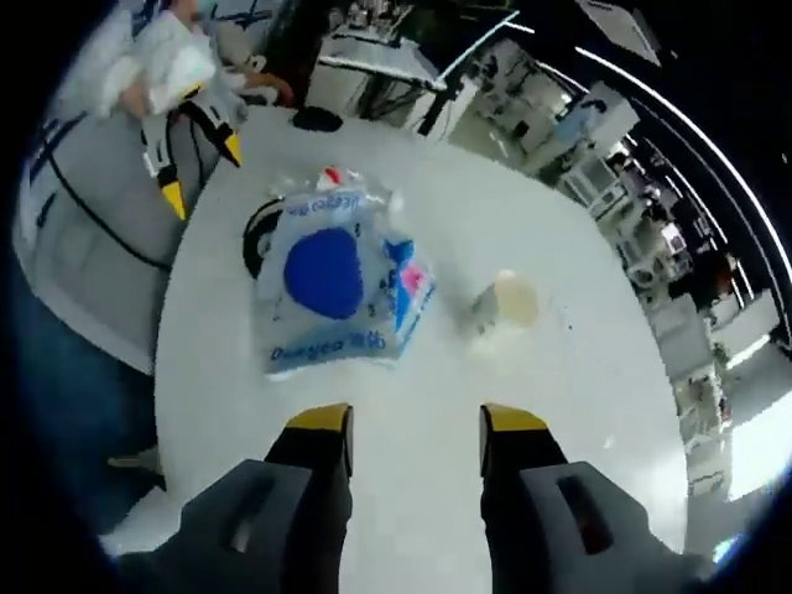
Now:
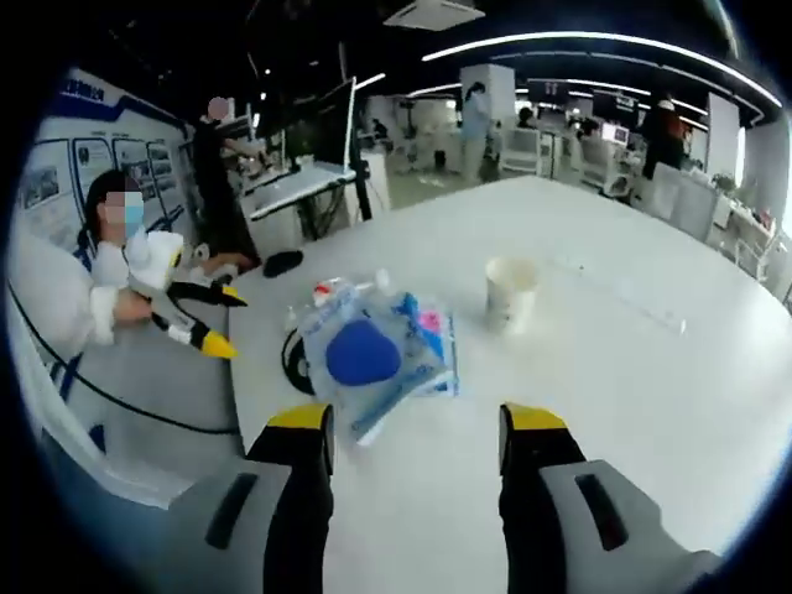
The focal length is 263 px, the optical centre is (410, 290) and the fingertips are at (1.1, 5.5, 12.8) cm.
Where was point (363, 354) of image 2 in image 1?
[327, 274]
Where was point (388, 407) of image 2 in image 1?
[319, 358]
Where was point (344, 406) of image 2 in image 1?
[278, 319]
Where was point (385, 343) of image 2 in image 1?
[355, 277]
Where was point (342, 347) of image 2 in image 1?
[313, 250]
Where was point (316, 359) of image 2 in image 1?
[280, 245]
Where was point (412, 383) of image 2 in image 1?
[356, 349]
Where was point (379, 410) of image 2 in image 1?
[308, 352]
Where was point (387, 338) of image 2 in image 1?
[361, 273]
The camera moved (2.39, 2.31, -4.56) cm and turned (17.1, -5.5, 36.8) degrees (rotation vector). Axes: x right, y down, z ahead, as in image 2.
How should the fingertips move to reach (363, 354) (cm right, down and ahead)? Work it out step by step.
Match in image 1: (327, 274)
Lens distortion: small
Corrected for the turn = (327, 274) rotated by (-17.1, 5.5, -36.8) degrees = (381, 395)
Parallax in y = 395 - 354 = 41 px
Pixels from centre = 395 - 290 = 105 px
Depth = (focal length × move down - pixels from centre × move ahead) / parallax = (263 × 2.31 - 105 × (-4.56)) / 41 = (607.53 - (-478.8)) / 41 = 1086.33 / 41 = 26.5 cm
Right of the camera ≈ -4.9 cm
Down from the camera ≈ 6.7 cm
From the fingertips = (right, down, depth) - fingertips = (-4.9, 6.7, 26.5) - (1.1, 5.5, 12.8) = (-6.0, 1.2, 13.7) cm
Is that point where the fingertips would close? no
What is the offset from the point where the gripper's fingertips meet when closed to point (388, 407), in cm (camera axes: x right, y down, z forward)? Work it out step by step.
Match in image 1: (319, 358)
Lens distortion: small
Corrected for the turn = (319, 358) rotated by (-17.1, 5.5, -36.8) degrees = (426, 486)
Parallax in y = 486 - 407 = 79 px
Pixels from centre = 486 - 290 = 196 px
Depth = (focal length × move down - pixels from centre × move ahead) / parallax = (263 × 2.31 - 196 × (-4.56)) / 79 = (607.53 - (-893.76)) / 79 = 1501.29 / 79 = 19.0 cm
Right of the camera ≈ -1.7 cm
Down from the camera ≈ 9.2 cm
From the fingertips = (right, down, depth) - fingertips = (-1.7, 9.2, 19.0) - (1.1, 5.5, 12.8) = (-2.8, 3.7, 6.2) cm
Is that point where the fingertips would close? no
